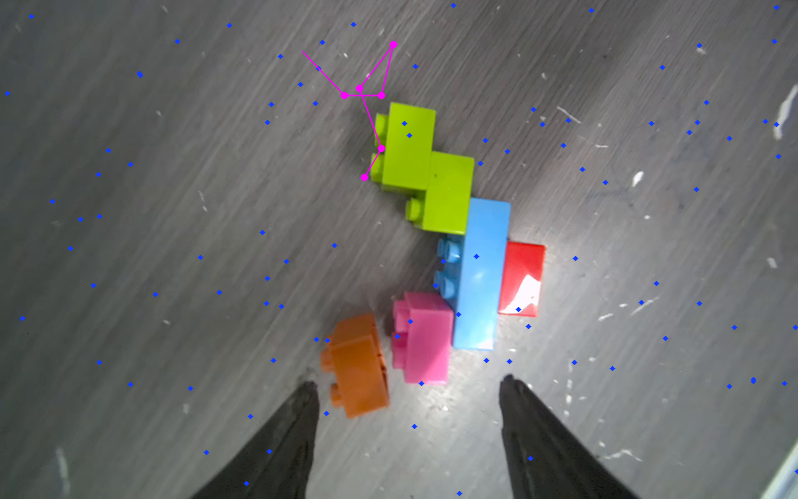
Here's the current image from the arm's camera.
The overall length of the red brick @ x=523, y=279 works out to 31 mm.
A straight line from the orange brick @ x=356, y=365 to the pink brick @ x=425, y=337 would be 31 mm long.
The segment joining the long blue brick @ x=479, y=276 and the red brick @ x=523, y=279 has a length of 22 mm.
